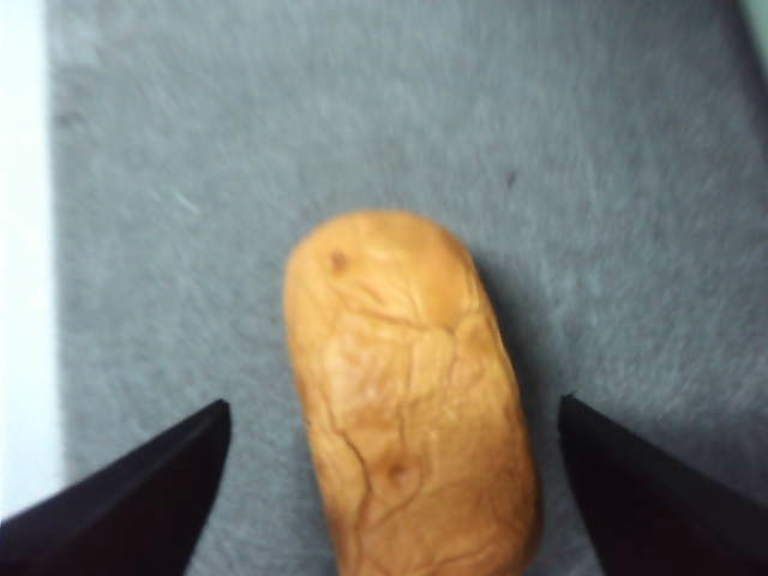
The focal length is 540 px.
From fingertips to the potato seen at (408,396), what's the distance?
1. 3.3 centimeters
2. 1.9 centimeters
2

